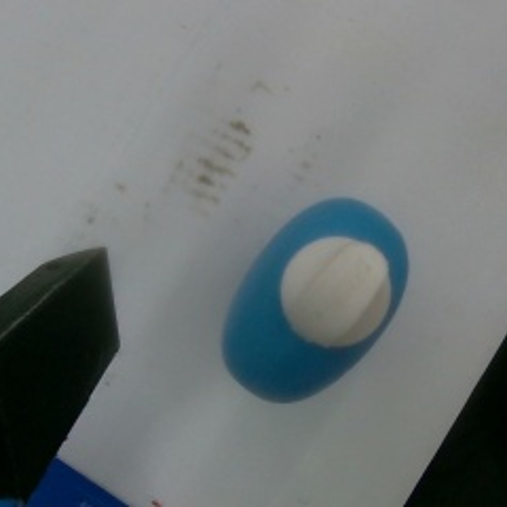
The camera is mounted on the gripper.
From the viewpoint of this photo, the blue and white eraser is 130 mm away.
